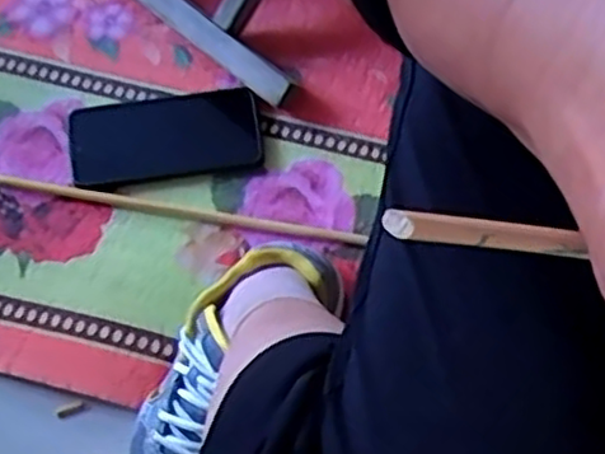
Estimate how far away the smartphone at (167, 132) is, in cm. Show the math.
Edge pixels: (69, 153), (260, 127)
Physical size across the view ≈ 15.9 cm
Size in pixels = √((260 - 69)² + (153 - 127)²) = 193 px
Focal length ≈ 840 px
Depth = focal length · physical size / size in pixels = 840 · 15.9 / 193 = 69.2 cm
